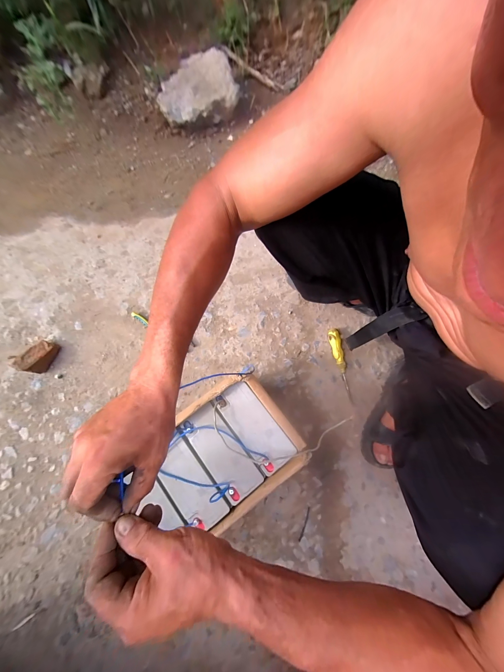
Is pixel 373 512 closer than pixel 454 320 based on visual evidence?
No

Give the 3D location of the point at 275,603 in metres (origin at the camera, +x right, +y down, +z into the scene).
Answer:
(0.021, 0.234, 0.202)

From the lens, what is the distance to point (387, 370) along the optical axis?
63.4cm

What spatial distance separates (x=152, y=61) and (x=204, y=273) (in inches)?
41.14

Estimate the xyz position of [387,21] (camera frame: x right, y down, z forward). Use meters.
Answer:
(0.084, -0.193, 0.143)

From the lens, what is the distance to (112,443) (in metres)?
0.21

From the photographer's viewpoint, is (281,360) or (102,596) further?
(281,360)

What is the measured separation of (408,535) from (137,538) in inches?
25.61

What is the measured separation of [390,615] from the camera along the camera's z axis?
0.20 m

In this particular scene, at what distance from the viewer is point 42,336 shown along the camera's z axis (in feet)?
2.22

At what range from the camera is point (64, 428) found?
618 mm

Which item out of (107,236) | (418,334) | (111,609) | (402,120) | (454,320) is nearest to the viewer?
(402,120)

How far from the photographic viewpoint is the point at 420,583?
0.53 metres

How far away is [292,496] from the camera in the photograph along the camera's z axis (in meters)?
0.57

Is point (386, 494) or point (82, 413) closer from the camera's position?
point (386, 494)

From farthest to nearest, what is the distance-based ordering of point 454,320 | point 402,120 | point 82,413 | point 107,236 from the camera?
point 107,236
point 82,413
point 454,320
point 402,120

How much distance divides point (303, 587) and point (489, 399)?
0.31m

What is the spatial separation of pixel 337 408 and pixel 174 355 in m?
0.50

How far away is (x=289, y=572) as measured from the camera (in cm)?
23.0

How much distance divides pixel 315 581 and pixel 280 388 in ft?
1.35

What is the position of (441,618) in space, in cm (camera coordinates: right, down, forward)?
(17.5, 26.1, 21.0)

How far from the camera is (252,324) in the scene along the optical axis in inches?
26.49

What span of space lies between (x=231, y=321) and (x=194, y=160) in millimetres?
582
